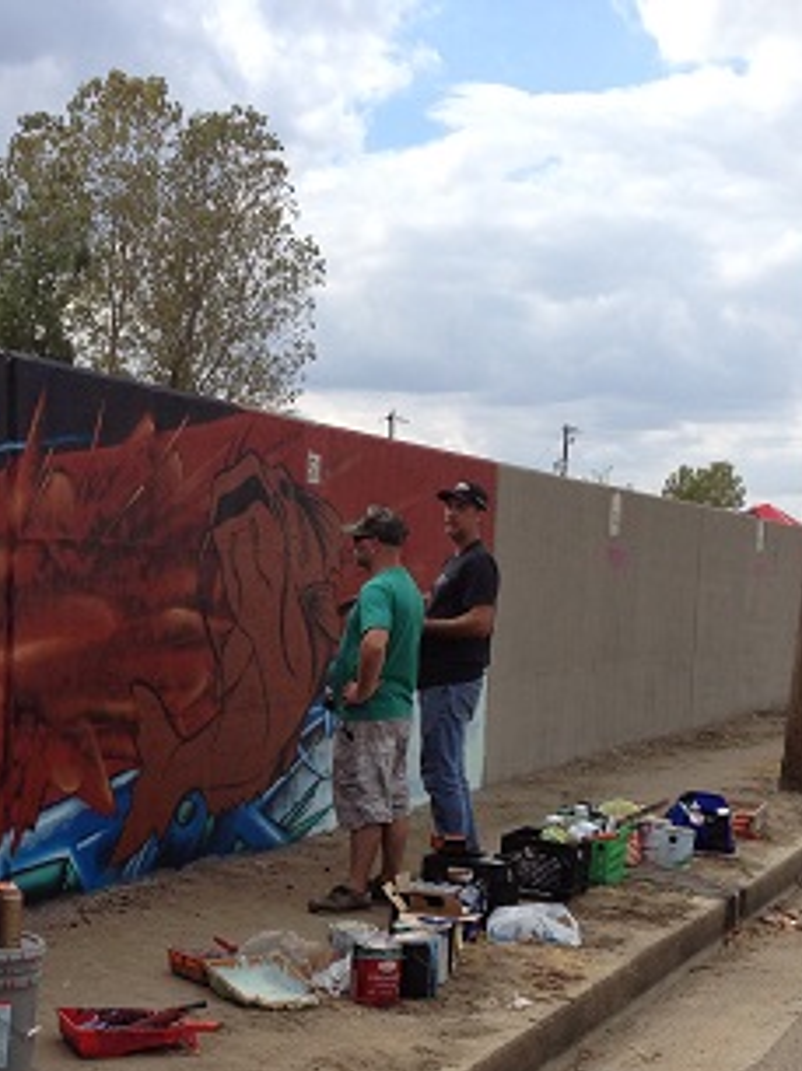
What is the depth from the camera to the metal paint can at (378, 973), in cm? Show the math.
Opposite edges: (375, 939), (375, 1008)
True size across the view ≈ 25.4 cm
Size in pixels = 1008 - 939 = 69 px
Focal length ≈ 1730 px
Depth = focal length · true size / size in pixels = 1730 · 25.4 / 69 = 636.8 cm
